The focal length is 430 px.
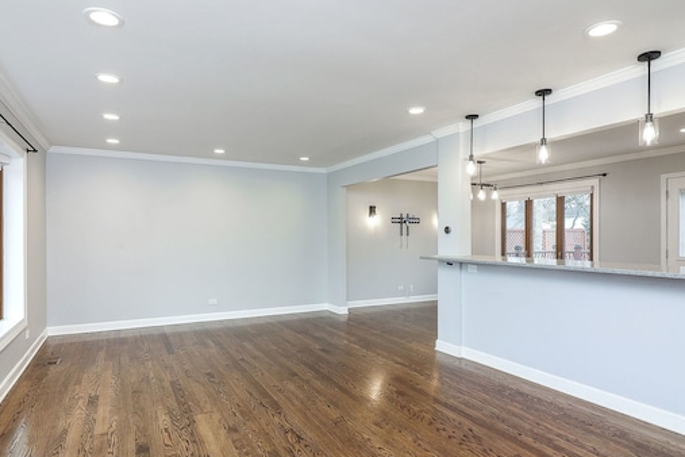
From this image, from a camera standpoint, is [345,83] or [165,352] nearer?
[345,83]

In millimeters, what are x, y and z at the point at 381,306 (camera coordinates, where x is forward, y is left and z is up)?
(7917, -725, -1451)

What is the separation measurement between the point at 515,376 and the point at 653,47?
284 cm

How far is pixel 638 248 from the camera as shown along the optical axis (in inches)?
243

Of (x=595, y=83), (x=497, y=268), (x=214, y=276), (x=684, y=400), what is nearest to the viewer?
(x=684, y=400)

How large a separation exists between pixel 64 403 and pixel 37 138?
10.2 feet

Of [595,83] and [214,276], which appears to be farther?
[214,276]

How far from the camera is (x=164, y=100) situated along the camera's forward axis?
3.82m

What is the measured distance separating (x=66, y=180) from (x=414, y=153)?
4.65m

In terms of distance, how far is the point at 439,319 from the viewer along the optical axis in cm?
500

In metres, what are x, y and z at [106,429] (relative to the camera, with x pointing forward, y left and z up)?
(2.88, 1.64, -1.39)

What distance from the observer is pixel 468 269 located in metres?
4.70

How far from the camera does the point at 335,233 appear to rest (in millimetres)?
7390

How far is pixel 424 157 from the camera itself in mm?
5315

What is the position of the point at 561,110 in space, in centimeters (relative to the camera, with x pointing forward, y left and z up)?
(376, -187, 100)

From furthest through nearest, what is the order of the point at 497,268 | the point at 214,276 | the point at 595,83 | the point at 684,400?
the point at 214,276
the point at 497,268
the point at 595,83
the point at 684,400

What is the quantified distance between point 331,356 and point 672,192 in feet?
16.5

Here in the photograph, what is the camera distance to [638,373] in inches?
123

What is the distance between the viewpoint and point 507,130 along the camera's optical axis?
169 inches

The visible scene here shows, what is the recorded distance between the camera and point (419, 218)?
8.50 meters

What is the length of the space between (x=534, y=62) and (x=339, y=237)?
4614 mm

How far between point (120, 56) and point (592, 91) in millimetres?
3509

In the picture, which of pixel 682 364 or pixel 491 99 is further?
pixel 491 99
